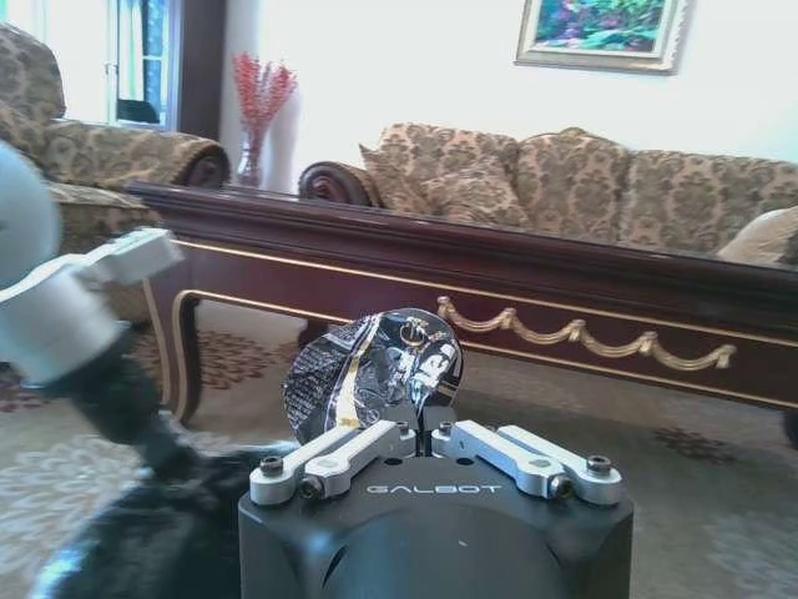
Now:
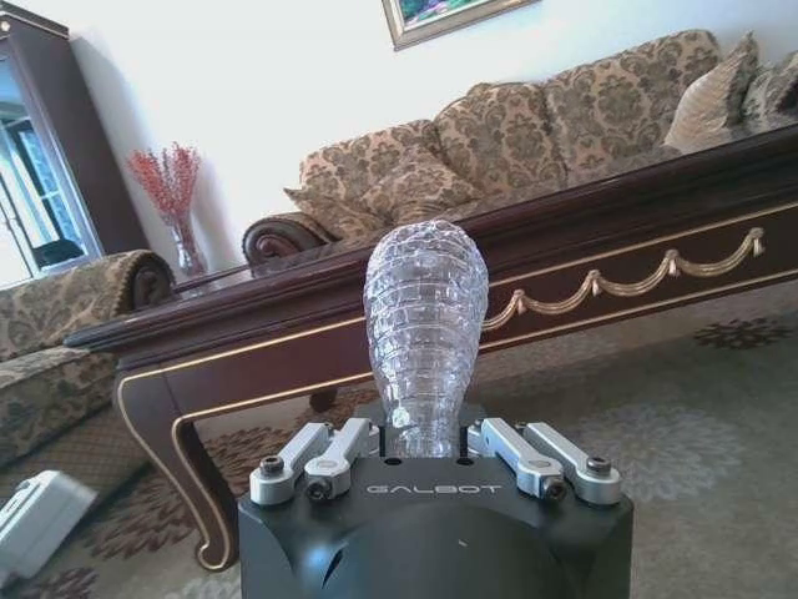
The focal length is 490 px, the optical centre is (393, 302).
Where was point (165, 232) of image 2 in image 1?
[238, 135]
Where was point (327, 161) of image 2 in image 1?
[408, 136]
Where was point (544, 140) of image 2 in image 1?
[610, 204]
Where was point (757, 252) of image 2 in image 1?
[721, 366]
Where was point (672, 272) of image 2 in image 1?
[643, 351]
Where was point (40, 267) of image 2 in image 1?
[117, 118]
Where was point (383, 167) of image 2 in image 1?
[455, 164]
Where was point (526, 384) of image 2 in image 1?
[489, 404]
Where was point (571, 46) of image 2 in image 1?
[675, 130]
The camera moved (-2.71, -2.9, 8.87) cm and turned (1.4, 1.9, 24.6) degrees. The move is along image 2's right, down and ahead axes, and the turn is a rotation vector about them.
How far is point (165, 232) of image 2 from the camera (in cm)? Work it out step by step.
In image 1: (238, 135)
Lens distortion: small
Without the rotation = (238, 135) rotated by (-1.4, -1.9, -24.6) degrees = (168, 229)
Shift in x = 168 − 165 = 3 px, too small to triangulate
Depth by eye ≈ 302.0 cm
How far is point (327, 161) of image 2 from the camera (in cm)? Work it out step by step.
In image 1: (408, 136)
Lens distortion: small
Without the rotation = (408, 136) rotated by (-1.4, -1.9, -24.6) degrees = (325, 161)
Shift in x = 325 − 327 = -2 px, too small to triangulate
Depth by eye ≈ 249.8 cm
